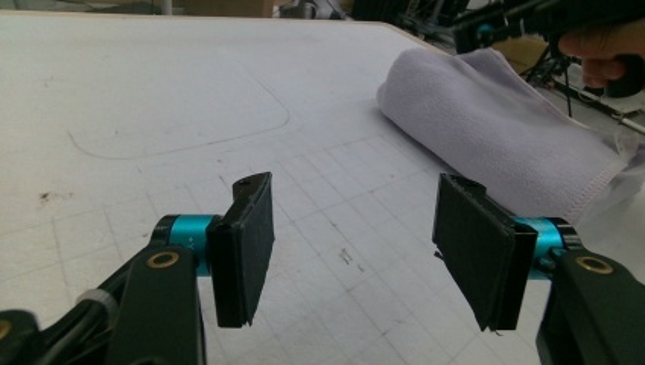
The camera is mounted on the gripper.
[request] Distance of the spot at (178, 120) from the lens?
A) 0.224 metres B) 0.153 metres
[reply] A)
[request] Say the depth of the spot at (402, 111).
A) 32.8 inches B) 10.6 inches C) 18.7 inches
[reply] B)
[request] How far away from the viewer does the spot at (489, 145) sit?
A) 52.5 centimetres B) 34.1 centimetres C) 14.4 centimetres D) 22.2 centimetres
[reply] D)
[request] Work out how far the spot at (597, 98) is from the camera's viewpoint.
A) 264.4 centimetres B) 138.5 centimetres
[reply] A)
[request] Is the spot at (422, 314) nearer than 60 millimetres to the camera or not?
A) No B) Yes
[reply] A)
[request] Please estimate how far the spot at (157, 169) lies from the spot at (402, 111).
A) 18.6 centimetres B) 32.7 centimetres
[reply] A)
